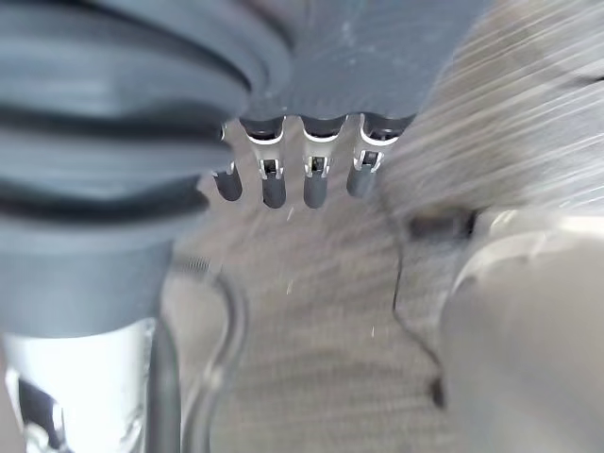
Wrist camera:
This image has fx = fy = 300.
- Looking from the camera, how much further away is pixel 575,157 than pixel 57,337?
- 0.398 m.
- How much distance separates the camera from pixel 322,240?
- 0.654 m.
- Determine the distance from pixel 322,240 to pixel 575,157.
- 0.438 m.
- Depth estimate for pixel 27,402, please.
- 0.067 m.
